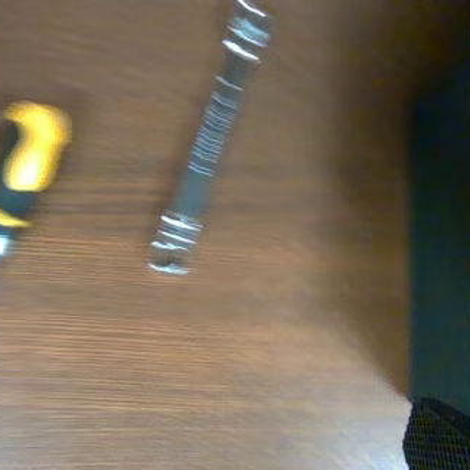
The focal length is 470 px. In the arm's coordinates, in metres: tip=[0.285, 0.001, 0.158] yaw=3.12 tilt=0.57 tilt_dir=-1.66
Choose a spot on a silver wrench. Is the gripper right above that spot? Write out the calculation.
Silver wrench: pixel (240, 51)
Going straight down, the gripper lands at: (172, 353)
Gap right in the picture ≈ 0.038 m
Gap up in the picture ≈ 0.182 m
Picture right, in the arm's axes = (cos(yaw), sin(yaw)) = (cos(3.12), sin(3.12)) = (-1.000, 0.022)
Picture up, in the arm's axes = (-sin(yaw), cos(yaw)) = (-0.022, -1.000)
Move = gap right * picture right + gap up * picture up = 0.038 * (-1.000, 0.022) + 0.182 * (-0.022, -1.000) = (-0.042, -0.181) m
Target = tip + move = (0.285, 0.001) + (-0.042, -0.181) = (0.243, -0.180) m
Length of the move = sqrt((-0.042)^2 + (-0.181)^2) = 0.186 m
Lined up (within 0.02 m)? 0.186 >= 0.02, so no
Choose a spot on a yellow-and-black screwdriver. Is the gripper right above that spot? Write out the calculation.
Yellow-and-black screwdriver: pixel (25, 172)
Going straight down, the gripper lands at: (172, 353)
Gap right in the picture ≈ -0.078 m
Gap up in the picture ≈ 0.094 m
Picture right, in the arm's axes = (cos(yaw), sin(yaw)) = (cos(3.12), sin(3.12)) = (-1.000, 0.022)
Picture up, in the arm's axes = (-sin(yaw), cos(yaw)) = (-0.022, -1.000)
Move = gap right * picture right + gap up * picture up = -0.078 * (-1.000, 0.022) + 0.094 * (-0.022, -1.000) = (0.076, -0.096) m
Target = tip + move = (0.285, 0.001) + (0.076, -0.096) = (0.361, -0.095) m
Length of the move = sqrt(0.076^2 + (-0.096)^2) = 0.122 m
Lined up (within 0.02 m)? 0.122 >= 0.02, so no
